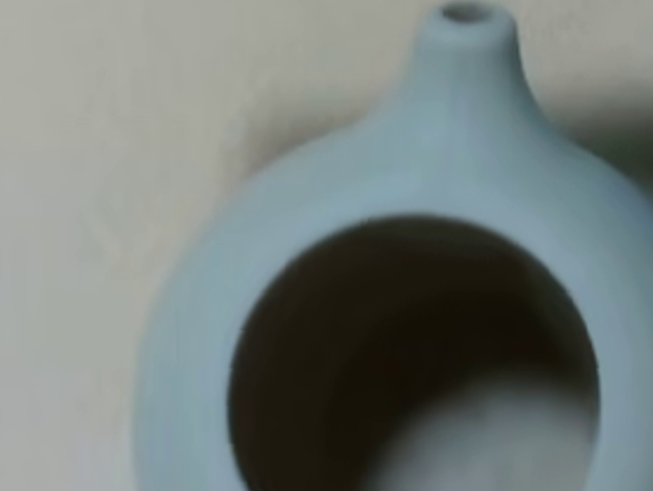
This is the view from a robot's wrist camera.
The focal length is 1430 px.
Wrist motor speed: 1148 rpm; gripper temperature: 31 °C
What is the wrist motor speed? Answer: 1148 rpm
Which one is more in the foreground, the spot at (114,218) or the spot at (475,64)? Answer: the spot at (475,64)
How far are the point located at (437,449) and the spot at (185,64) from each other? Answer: 76 mm
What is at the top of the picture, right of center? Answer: A narrow neck with a small opening
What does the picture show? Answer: A blurry close-up shows a pale blue, rounded vase-like object with a narrow neck and a large round hole, against a light beige surface.
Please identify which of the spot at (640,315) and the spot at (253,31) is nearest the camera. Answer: the spot at (640,315)
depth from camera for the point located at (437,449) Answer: 215 mm
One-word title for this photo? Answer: Vase
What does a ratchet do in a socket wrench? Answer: It lets the handle swing back without turning the fastener the other way.
